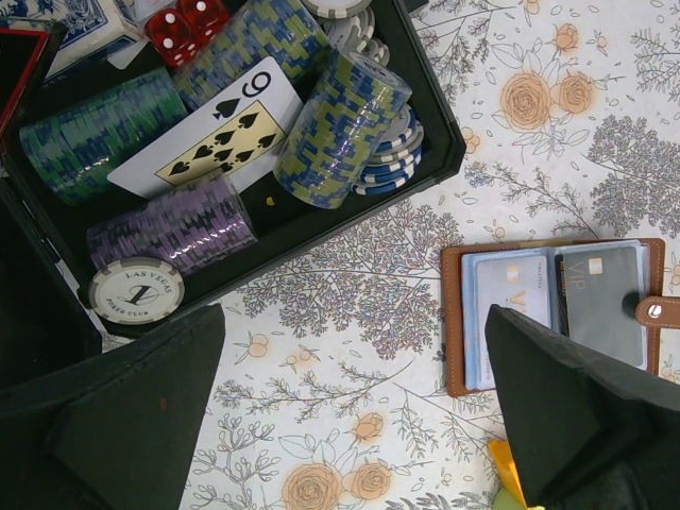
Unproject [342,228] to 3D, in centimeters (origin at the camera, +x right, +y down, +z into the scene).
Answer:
(0.2, -1.4, 24.1)

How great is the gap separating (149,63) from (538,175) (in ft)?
0.830

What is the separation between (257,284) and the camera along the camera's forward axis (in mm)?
287

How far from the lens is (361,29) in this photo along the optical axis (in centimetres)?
22.9

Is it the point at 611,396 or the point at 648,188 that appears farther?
the point at 648,188

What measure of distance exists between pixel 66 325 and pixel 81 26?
13.2 cm

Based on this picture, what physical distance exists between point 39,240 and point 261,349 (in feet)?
0.440

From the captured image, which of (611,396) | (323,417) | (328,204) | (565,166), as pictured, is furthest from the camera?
(565,166)

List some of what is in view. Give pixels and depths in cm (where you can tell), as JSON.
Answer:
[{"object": "bluish card", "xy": [512, 303]}, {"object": "dark grey card", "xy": [602, 298], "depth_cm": 30.7}]

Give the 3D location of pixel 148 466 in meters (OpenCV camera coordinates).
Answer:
(-0.041, 0.045, 0.098)

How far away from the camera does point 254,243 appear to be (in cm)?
23.3

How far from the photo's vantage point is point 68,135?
198mm

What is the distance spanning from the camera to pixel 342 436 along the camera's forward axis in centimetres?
30.4

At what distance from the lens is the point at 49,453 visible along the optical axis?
0.068m

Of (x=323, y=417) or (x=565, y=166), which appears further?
(x=565, y=166)

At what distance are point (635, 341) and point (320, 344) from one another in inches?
8.64

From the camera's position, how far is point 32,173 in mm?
211

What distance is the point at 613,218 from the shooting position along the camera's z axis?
0.332 meters
